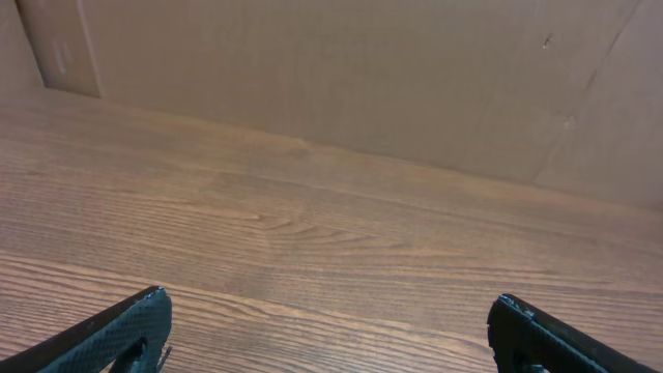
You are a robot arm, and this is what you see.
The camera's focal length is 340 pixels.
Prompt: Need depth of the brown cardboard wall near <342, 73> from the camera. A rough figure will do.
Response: 55 centimeters

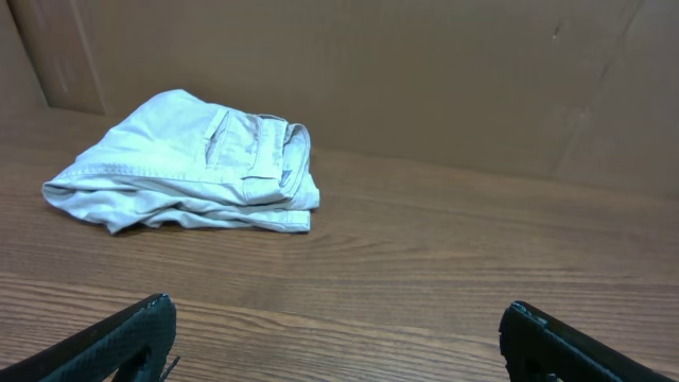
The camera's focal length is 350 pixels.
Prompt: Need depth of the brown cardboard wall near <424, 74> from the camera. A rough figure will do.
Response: 54 centimeters

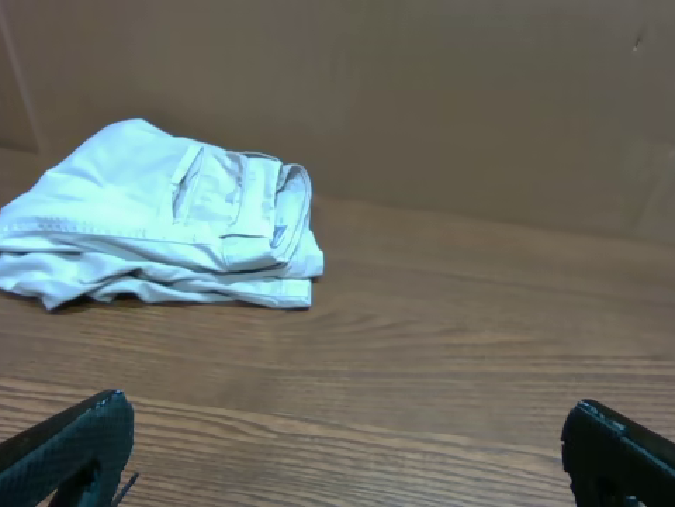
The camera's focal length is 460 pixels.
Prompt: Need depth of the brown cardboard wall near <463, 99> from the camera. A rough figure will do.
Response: 53 centimeters

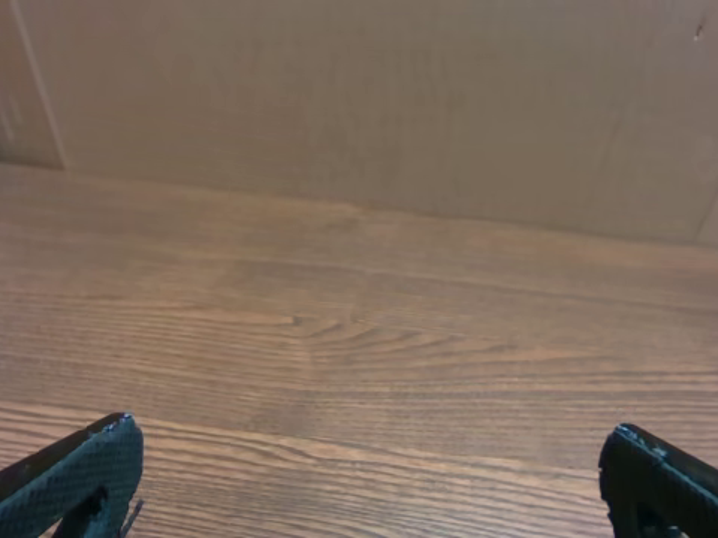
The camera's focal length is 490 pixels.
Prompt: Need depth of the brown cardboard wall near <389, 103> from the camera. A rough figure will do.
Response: 55 centimeters

